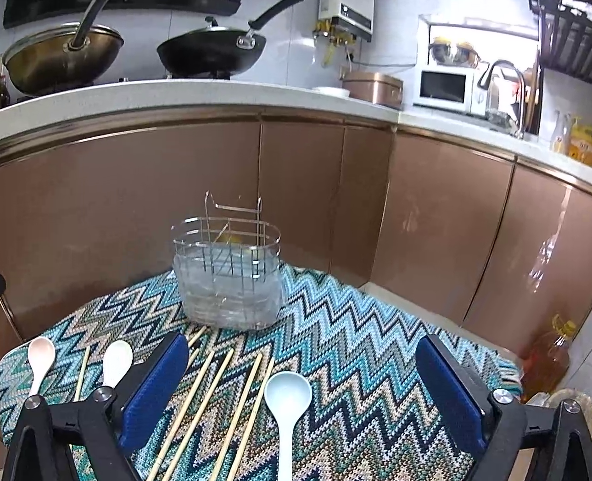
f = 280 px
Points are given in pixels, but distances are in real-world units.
The Euclidean distance from the spot at (x=155, y=47) to the spot at (x=231, y=129) measures 0.66 m.
The Euclidean distance from the spot at (x=194, y=411) to the spot at (x=264, y=189) measures 0.48 m.
The Euclidean distance from the spot at (x=393, y=39) to the spot at (x=437, y=81) measures 0.39 m.
The spot at (x=393, y=39) is farther from the camera than the spot at (x=155, y=47) by 0.53 m.
Relative to the camera, the spot at (x=231, y=129) sits at a depth of 0.51 m.
Relative to the camera, the spot at (x=264, y=189) sits at a depth of 0.62 m.
Relative to the camera, the spot at (x=194, y=411) sits at a depth of 0.25 m.
